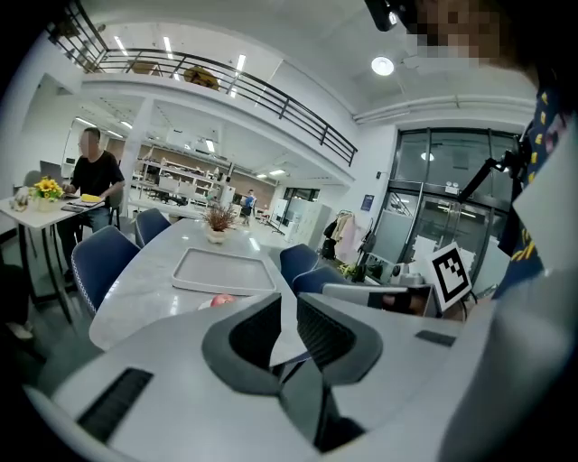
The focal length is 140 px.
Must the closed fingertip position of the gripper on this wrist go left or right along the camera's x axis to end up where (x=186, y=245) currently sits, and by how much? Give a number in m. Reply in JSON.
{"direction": "left", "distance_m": 0.545}

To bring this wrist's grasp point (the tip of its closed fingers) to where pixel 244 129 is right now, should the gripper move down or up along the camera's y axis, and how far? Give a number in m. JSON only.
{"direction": "up", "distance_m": 2.115}

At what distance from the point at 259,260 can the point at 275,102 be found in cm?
359.6

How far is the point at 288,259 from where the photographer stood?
3.781ft

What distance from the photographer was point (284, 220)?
235.29 inches

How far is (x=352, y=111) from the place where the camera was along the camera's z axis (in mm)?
3382

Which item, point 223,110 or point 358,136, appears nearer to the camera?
point 223,110

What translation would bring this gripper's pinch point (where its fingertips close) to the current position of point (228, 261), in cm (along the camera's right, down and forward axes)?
(-30.0, 10.4, 51.8)

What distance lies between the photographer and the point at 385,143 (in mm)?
2990

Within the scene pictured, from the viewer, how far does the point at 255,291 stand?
1.549 feet

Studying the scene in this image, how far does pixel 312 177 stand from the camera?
15.836 feet

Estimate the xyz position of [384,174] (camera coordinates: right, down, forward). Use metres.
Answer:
(2.502, -1.421, 2.978)

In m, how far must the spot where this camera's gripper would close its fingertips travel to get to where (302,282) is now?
0.785

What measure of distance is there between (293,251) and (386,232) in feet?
9.856

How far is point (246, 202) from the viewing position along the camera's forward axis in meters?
5.637

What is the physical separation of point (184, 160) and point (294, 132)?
5291mm

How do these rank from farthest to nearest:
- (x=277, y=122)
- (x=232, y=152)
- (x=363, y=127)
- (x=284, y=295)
(x=232, y=152) → (x=363, y=127) → (x=277, y=122) → (x=284, y=295)

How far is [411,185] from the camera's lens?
256.5 cm

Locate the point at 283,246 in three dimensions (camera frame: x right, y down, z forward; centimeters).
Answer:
(-15.0, 56.6, 434.2)

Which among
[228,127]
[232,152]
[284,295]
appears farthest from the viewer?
[232,152]

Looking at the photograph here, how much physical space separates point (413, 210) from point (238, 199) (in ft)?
19.807

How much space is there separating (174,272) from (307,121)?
13.172ft

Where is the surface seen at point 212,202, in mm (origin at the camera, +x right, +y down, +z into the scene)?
(-1543, -549, 2578)

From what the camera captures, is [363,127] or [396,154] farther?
[363,127]

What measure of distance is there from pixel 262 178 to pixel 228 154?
1808 mm

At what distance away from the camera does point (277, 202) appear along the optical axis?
6.147 meters

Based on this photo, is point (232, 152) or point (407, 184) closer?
point (407, 184)
